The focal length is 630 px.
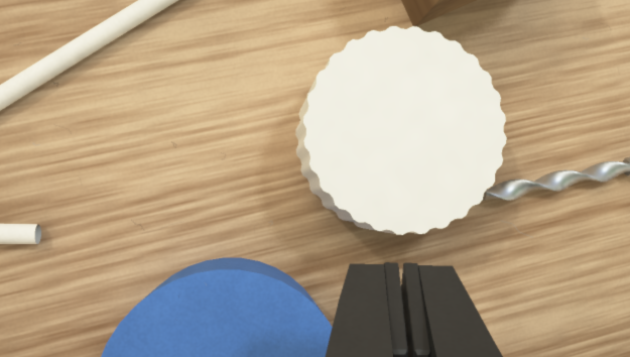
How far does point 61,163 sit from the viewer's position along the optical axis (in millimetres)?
163

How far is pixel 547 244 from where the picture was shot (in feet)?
0.58

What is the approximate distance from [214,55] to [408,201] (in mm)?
65

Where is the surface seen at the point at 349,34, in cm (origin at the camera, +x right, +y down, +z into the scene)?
(1.0, -3.9, 17.2)

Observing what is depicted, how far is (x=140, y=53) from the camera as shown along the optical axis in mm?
166

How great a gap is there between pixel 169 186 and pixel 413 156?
6.4 centimetres

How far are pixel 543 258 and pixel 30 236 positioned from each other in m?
0.14

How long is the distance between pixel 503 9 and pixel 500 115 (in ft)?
0.14

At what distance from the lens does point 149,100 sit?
166 mm

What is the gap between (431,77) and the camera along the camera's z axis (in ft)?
0.49

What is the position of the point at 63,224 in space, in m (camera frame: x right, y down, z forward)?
(-0.063, 0.012, 0.162)

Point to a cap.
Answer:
(401, 131)

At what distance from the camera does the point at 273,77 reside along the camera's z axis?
0.557 ft

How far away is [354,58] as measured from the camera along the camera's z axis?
0.484 feet

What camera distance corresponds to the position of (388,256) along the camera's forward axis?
171 mm
